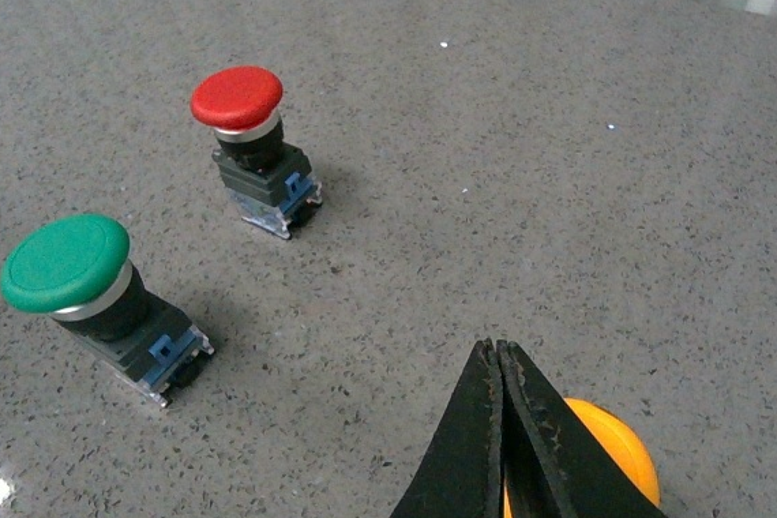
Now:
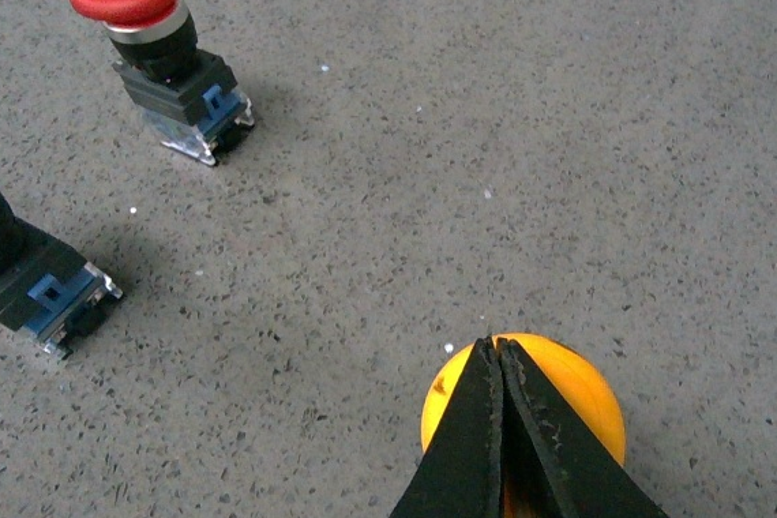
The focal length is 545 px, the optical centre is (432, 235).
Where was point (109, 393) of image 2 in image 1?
[204, 438]
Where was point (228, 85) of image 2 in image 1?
[305, 171]
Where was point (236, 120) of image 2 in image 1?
[307, 199]
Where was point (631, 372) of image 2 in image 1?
[658, 430]
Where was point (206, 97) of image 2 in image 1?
[288, 182]
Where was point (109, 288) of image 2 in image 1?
[205, 346]
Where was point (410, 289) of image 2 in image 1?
[461, 351]
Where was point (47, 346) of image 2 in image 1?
[153, 396]
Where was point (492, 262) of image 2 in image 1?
[533, 328]
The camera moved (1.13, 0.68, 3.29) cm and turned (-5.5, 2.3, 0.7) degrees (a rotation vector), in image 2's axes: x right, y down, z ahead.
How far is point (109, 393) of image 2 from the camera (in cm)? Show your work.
In image 1: (204, 438)
Lens distortion: small
Without the rotation = (204, 438) rotated by (5.5, -2.3, -0.7) degrees = (188, 386)
Disparity in x = 188 − 109 = 79 px
Pixels from centre = 188 − 432 = -244 px
Depth = (focal length × move right − pixels from centre × move ahead) / disparity = (545 × 1.13 − (-244) × 3.29) / 79 = (615.85 − (-802.76)) / 79 = 1418.61 / 79 = 18.0 cm
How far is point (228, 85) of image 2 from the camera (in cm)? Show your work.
In image 1: (305, 171)
Lens distortion: small
Without the rotation = (305, 171) rotated by (5.5, -2.3, -0.7) degrees = (278, 118)
Disparity in x = 278 − 228 = 50 px
Pixels from centre = 278 − 432 = -154 px
Depth = (focal length × move right − pixels from centre × move ahead) / disparity = (545 × 1.13 − (-154) × 3.29) / 50 = (615.85 − (-506.66)) / 50 = 1122.51 / 50 = 22.5 cm
